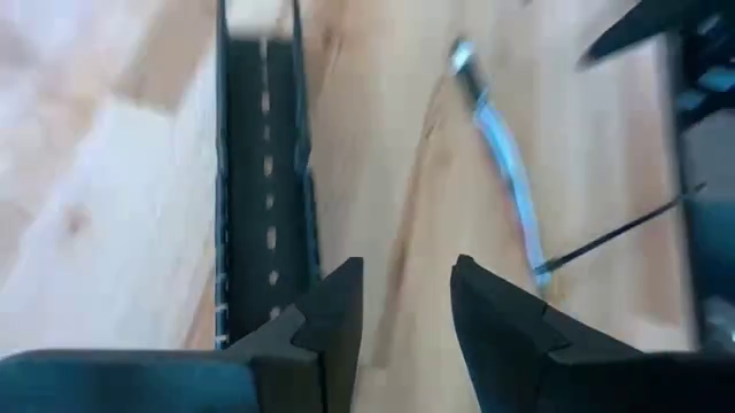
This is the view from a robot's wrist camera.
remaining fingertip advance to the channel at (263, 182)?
14.2 cm
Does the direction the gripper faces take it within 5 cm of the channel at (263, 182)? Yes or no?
no
